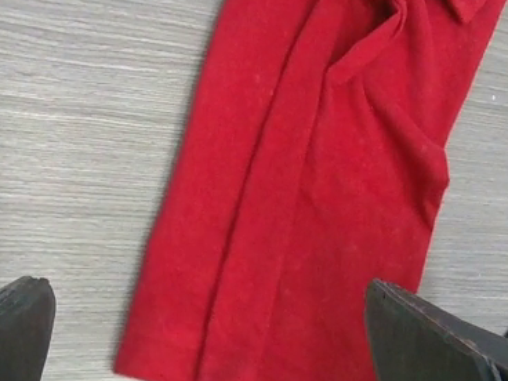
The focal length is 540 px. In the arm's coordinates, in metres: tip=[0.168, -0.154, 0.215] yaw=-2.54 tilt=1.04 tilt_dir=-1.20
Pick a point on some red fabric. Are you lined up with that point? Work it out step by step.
Red fabric: at (363, 6)
Where the gripper would land, going straight down: (89, 296)
Offset right in the picture ≈ 0.196 m
Offset up in the picture ≈ 0.221 m
Picture right, in the arm's axes = (cos(yaw), sin(yaw)) = (cos(-2.54), sin(-2.54)) = (-0.824, -0.566)
Picture up, in the arm's axes = (-sin(yaw), cos(yaw)) = (0.566, -0.824)
Move = offset right × picture right + offset up × picture up = 0.196 × (-0.824, -0.566) + 0.221 × (0.566, -0.824) = (-0.036, -0.293) m
Target = tip + move = (0.168, -0.154) + (-0.036, -0.293) = (0.132, -0.447) m
Length of the move = √((-0.036)² + (-0.293)²) = 0.295 m
Lined up (within 0.02 m)? 0.295 ≥ 0.02, so no
